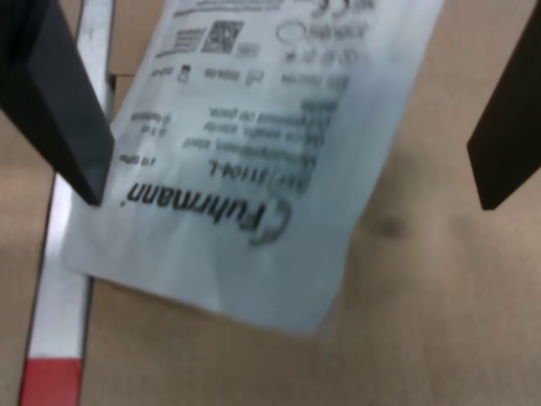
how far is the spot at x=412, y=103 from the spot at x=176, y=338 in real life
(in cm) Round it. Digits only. 9
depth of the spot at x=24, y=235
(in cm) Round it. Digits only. 12
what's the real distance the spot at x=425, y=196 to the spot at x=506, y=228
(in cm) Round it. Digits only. 2
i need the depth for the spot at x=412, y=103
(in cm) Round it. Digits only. 15
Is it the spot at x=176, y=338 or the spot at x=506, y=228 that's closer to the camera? spot at x=176, y=338
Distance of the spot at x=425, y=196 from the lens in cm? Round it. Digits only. 14
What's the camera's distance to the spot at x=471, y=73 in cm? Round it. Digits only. 16
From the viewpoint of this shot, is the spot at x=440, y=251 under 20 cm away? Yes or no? Yes
